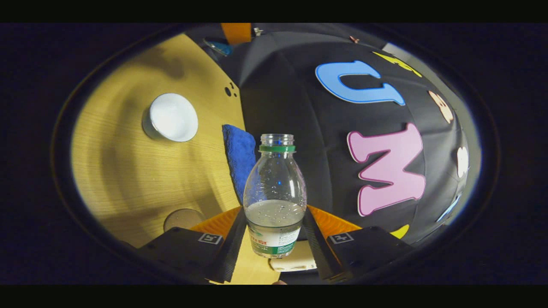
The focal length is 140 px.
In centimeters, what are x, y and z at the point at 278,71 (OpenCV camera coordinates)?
(3.8, -48.0, 48.4)

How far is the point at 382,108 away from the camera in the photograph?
1.368 feet

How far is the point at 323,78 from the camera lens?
1.488 ft

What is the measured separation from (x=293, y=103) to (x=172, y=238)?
2.071 ft

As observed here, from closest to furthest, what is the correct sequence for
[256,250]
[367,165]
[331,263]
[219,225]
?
1. [331,263]
2. [219,225]
3. [256,250]
4. [367,165]

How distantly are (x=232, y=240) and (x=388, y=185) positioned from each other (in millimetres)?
580

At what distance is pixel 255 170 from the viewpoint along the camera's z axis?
122 millimetres

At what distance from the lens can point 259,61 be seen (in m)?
0.468

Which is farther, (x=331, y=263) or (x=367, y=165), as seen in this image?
(x=367, y=165)

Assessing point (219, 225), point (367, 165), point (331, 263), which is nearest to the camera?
point (331, 263)

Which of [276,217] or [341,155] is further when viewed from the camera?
[341,155]

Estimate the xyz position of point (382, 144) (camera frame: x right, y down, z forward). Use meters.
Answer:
(0.441, -0.104, 0.422)

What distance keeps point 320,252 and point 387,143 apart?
57.5 cm

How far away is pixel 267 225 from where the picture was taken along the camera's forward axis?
0.113 meters

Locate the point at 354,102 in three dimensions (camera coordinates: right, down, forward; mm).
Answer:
(362, -318, 470)

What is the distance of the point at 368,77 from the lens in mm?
395

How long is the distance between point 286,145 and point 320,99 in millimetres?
542

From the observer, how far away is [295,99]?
53.9 centimetres

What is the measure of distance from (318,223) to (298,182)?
1.75 inches

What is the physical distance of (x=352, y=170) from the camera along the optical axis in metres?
0.485

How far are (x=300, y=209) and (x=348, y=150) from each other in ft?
1.588

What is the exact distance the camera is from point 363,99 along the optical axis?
0.452 metres
